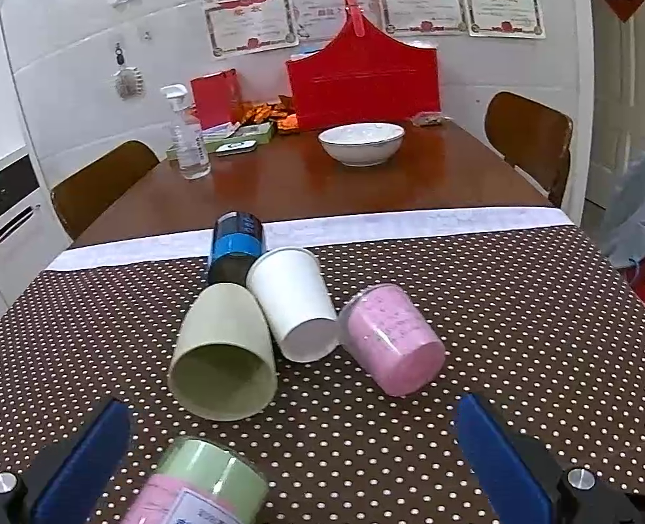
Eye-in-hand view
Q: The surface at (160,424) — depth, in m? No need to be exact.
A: Somewhere near 0.29 metres.
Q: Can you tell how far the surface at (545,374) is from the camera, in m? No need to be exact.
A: The depth is 0.29 metres.
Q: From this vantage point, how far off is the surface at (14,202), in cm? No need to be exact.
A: Approximately 117 centimetres.
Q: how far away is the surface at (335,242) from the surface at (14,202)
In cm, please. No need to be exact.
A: 135 centimetres
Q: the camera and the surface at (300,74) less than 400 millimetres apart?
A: no
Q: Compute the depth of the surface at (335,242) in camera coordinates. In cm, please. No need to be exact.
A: I'd estimate 51 centimetres.
